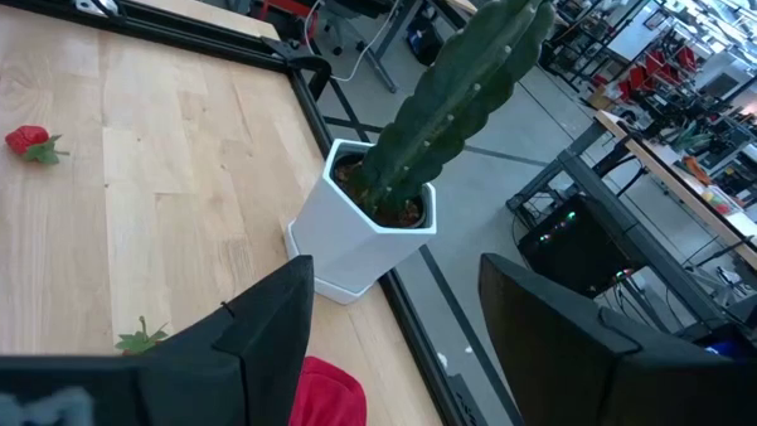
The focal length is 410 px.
1. displacement to the cactus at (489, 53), fingertip origin, gripper axes
Options: left 9.2 centimeters, then down 5.3 centimeters, then forward 23.9 centimeters | right 9.2 centimeters, then up 5.3 centimeters, then forward 23.9 centimeters | left 9.2 centimeters, then up 5.3 centimeters, then forward 23.9 centimeters | right 9.2 centimeters, then down 5.3 centimeters, then forward 23.9 centimeters
right 9.2 centimeters, then up 5.3 centimeters, then forward 23.9 centimeters
2. Looking down from my wrist, is the strawberry at (30, 141) off to my left?
Options: No | Yes
Yes
3. Would you say the white hexagonal pot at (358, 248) is less than 50 centimeters from the gripper's fingertips?
Options: Yes | No
Yes
